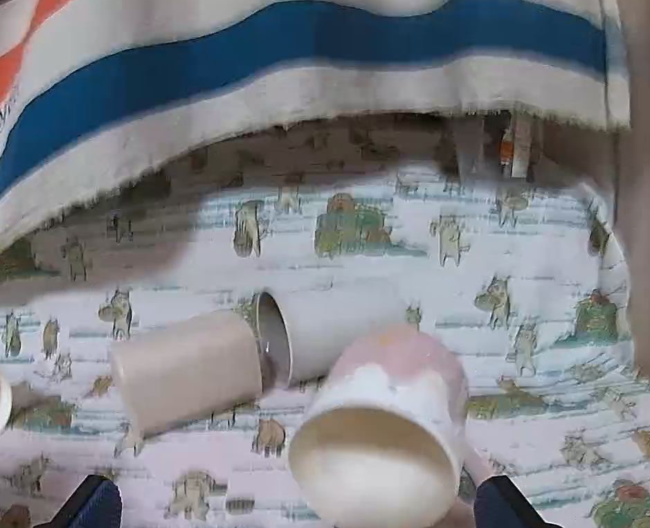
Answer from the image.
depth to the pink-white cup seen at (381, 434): 18.0 centimeters
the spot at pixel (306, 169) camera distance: 52.7 centimeters
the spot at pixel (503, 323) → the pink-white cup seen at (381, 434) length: 27.5 centimeters
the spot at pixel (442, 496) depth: 16.5 centimeters
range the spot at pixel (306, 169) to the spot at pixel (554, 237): 30.3 centimeters
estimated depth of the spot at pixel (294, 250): 41.5 centimeters
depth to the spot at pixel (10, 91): 33.8 centimeters
